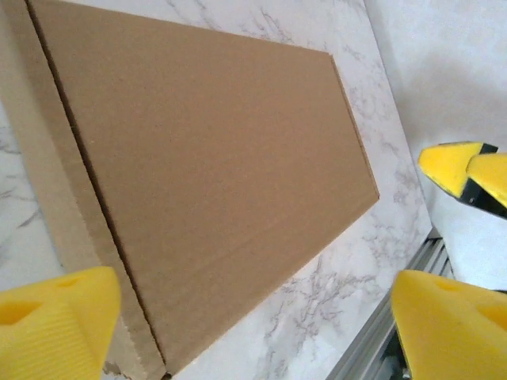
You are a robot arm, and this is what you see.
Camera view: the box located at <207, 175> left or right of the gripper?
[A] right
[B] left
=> [B] left
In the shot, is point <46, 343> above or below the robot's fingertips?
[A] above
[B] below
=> [B] below
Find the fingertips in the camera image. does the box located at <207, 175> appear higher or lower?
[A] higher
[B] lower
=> [A] higher
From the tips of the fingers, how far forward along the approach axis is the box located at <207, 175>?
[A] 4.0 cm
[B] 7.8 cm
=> [B] 7.8 cm
